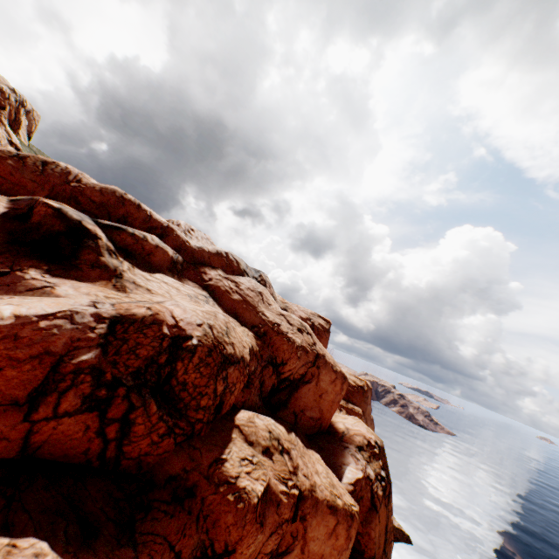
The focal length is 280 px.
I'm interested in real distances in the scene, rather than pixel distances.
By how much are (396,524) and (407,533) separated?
4.83 metres

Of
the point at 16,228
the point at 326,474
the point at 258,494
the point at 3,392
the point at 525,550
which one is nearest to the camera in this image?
the point at 3,392

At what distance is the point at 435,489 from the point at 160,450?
257ft

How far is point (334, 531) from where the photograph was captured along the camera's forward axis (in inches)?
829

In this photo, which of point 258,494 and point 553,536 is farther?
point 553,536

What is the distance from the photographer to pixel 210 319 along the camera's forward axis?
21.0 metres

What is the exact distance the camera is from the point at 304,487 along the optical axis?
20.4 m

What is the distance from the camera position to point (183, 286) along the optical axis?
1072 inches

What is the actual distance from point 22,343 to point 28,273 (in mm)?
6895

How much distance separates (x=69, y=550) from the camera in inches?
405

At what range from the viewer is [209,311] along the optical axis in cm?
2202

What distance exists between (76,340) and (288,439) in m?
17.3

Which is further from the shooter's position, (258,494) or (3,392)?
(258,494)

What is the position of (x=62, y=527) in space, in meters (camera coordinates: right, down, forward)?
(-8.37, 9.54, 10.77)

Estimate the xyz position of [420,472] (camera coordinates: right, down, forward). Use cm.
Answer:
(3754, 5125, 7438)

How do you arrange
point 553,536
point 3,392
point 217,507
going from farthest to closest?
point 553,536 → point 217,507 → point 3,392

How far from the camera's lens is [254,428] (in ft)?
69.8

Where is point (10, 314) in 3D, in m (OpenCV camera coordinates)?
(-12.84, 1.64, 13.32)

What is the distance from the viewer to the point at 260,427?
21.6 metres

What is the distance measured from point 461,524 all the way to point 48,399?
249 feet

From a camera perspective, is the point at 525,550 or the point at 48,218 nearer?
the point at 48,218

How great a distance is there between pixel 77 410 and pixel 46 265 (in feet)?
35.9

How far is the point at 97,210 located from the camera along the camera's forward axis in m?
27.2
